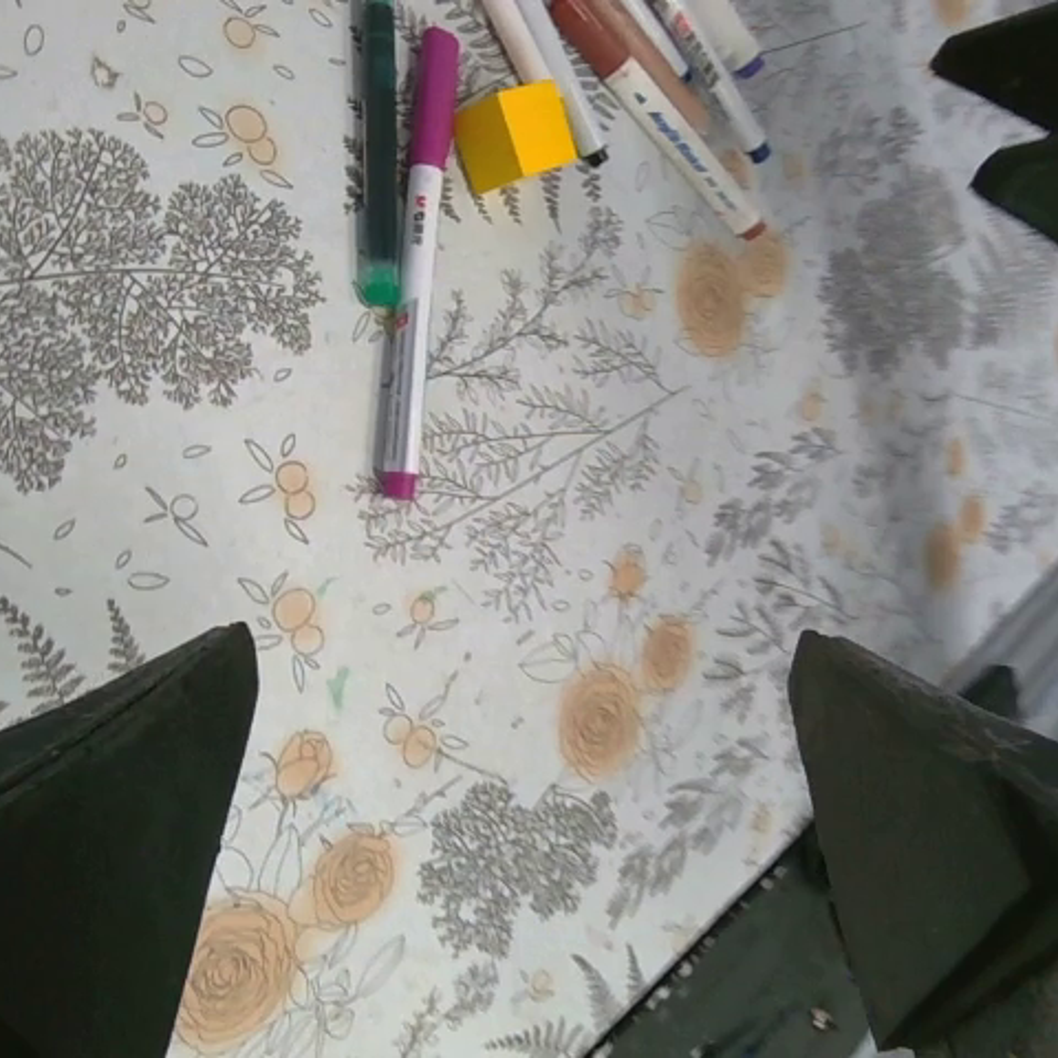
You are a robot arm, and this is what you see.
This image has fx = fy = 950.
Query: Set the gripper width for the yellow cube: how wide is it? Tell me briefly.
Result: Maybe 2.4 cm.
Query: The yellow cube: how long? Answer in a sentence.
Result: That's around 3.5 cm.
Query: Give the 3D distance separating the green pen at (380,285) and the yellow cube at (510,126). Tell me briefly.
Result: About 6.3 cm apart.
Query: Range to the yellow cube? Tell me briefly.
Result: Around 28.2 cm.
